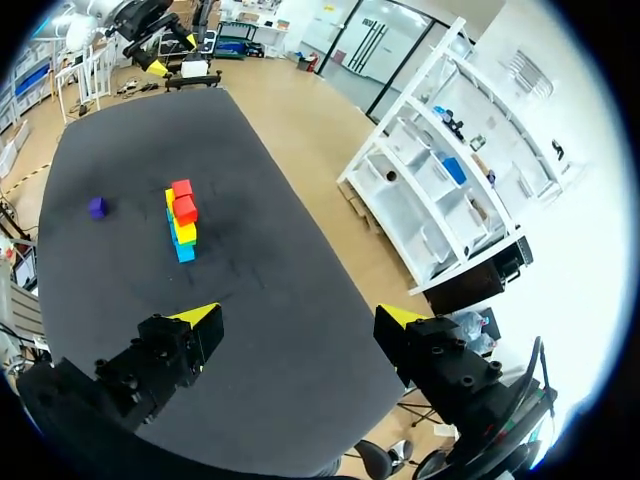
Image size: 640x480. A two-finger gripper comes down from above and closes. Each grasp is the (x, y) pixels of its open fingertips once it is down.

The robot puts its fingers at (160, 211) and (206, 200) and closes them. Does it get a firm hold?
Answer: Yes

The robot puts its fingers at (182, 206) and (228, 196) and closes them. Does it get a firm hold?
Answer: No

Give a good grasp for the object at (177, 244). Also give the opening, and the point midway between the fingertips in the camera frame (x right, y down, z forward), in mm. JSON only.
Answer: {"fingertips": [[167, 214], [200, 206]], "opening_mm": 56, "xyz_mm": [-190, -35, 289]}

